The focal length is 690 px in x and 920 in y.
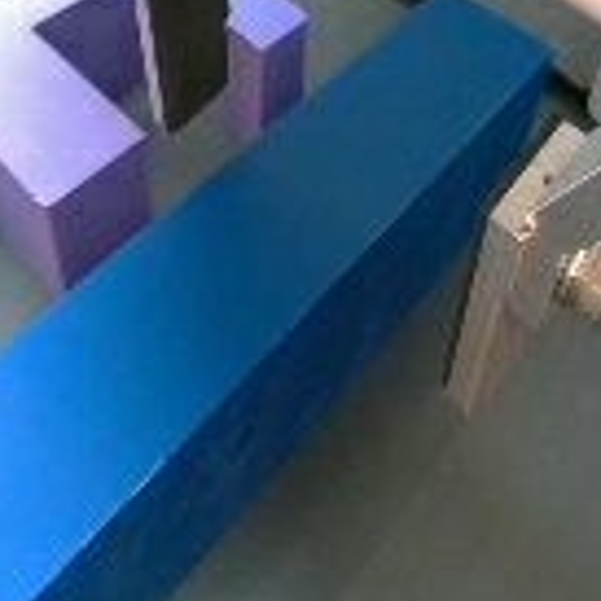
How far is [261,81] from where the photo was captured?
8.07 inches

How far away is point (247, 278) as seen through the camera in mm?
143

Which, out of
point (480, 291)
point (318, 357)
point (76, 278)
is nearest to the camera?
point (480, 291)

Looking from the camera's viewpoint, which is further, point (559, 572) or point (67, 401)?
point (559, 572)

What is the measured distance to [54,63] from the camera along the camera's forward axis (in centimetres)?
18.9

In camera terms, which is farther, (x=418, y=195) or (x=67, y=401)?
(x=418, y=195)

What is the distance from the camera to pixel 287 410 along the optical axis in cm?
15.1

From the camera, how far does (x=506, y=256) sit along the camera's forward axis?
11.4 cm

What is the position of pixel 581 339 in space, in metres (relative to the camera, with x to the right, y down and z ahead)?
(0.077, 0.008, 0.190)

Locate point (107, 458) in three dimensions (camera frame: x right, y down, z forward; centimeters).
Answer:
(-3.4, 2.1, 11.8)

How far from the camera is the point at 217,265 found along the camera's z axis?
144 mm

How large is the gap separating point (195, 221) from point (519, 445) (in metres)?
0.090

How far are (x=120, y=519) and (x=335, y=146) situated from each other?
0.282 ft

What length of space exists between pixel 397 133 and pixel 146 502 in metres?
0.093

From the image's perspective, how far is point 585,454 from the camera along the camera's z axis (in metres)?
0.171

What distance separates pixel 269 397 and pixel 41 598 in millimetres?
54

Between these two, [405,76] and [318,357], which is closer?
[318,357]

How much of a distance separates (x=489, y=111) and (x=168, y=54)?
8.1 cm

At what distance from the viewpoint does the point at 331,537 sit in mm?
154

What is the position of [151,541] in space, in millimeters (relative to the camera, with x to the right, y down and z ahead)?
(-28, 34, 127)

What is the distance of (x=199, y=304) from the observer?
138 millimetres

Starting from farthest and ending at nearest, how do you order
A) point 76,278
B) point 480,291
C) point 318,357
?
1. point 76,278
2. point 318,357
3. point 480,291
